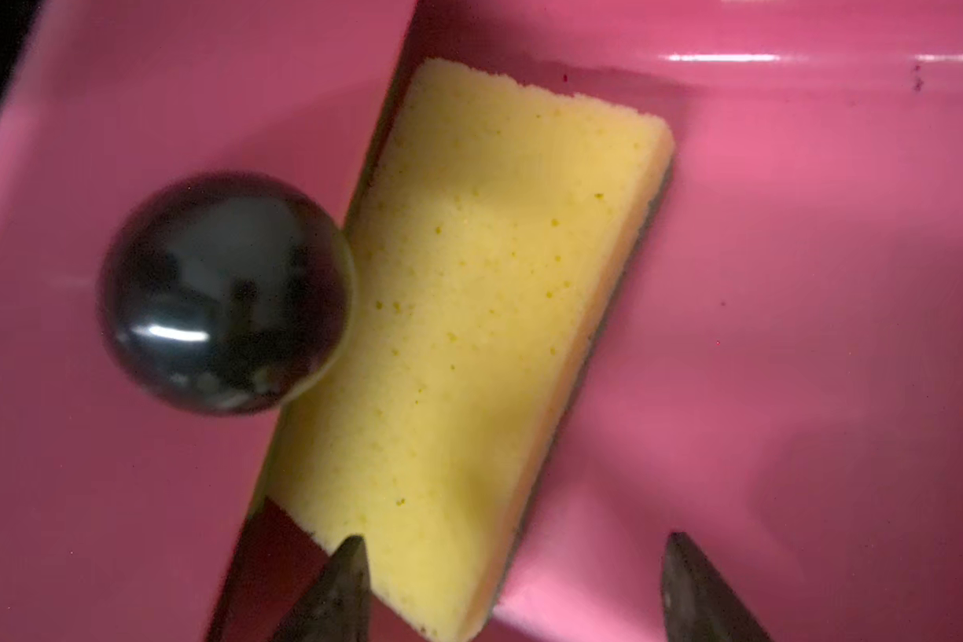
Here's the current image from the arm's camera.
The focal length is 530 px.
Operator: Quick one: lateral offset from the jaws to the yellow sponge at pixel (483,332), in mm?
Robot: Left 9 millimetres
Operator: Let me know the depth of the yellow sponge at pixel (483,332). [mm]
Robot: 122 millimetres
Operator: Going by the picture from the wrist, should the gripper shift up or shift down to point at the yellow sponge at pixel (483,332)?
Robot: Up
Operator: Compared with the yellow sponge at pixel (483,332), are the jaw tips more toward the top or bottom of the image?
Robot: Bottom
